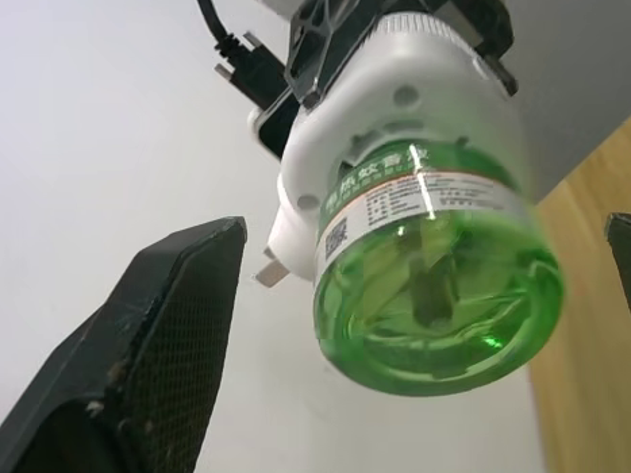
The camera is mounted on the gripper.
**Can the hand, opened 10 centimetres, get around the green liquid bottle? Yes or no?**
Yes

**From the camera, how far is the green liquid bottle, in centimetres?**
9.6

